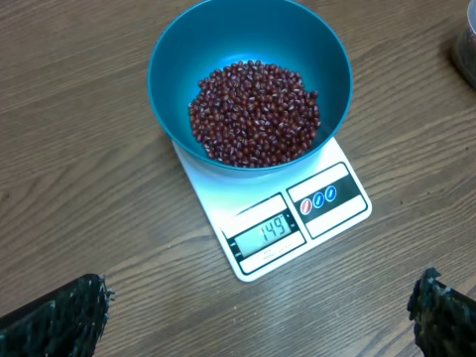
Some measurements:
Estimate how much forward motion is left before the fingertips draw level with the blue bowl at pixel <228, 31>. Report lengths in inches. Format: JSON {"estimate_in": 10.8}
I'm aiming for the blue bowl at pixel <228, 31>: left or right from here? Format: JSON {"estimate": "left"}
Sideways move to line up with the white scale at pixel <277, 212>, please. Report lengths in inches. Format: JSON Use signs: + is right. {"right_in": 0.5}
